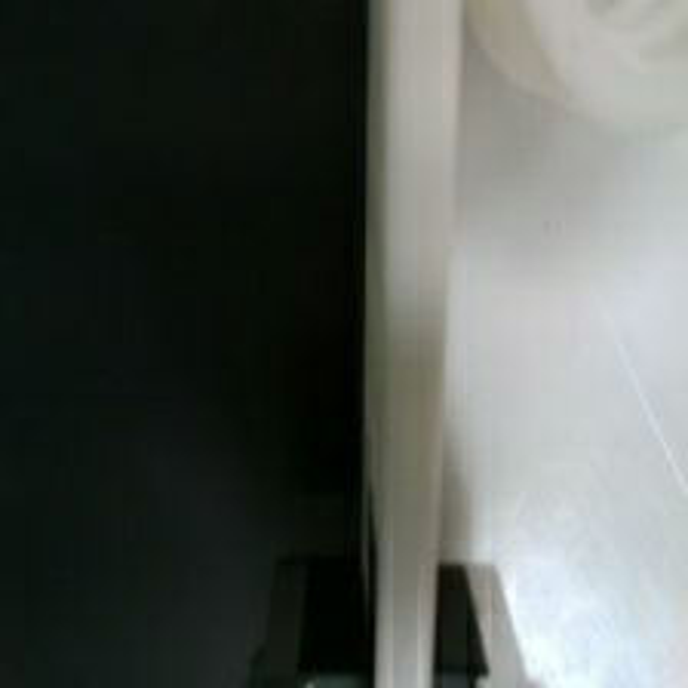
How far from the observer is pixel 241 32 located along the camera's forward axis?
7.6cm

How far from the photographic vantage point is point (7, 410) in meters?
0.09

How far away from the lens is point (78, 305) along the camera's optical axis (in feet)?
0.28

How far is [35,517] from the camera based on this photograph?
92 mm

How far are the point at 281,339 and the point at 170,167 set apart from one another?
2.4cm

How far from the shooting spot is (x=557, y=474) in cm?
11.6

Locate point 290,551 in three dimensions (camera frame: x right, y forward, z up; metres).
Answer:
(-0.012, 0.096, -0.024)

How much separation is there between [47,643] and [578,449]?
0.387ft

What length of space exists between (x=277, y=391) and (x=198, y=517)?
21 mm

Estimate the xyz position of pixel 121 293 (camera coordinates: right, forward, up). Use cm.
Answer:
(-3.9, 8.3, 0.4)

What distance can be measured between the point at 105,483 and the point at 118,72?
0.04 metres

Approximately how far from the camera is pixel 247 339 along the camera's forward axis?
0.09 m

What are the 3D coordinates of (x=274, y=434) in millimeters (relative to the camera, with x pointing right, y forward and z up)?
(-14, 90, -10)

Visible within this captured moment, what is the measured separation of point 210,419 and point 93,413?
0.82 inches

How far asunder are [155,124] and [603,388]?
100 mm

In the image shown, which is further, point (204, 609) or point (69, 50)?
point (204, 609)

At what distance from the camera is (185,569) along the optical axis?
0.310 ft

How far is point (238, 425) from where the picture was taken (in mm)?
89

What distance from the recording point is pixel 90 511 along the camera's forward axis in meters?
0.09
